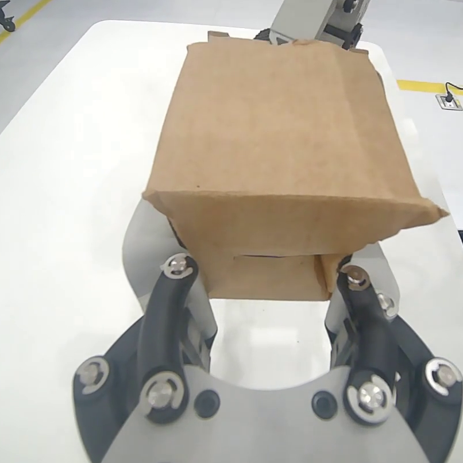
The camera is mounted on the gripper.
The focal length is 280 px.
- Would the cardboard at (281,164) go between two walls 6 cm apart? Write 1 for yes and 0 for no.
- 0
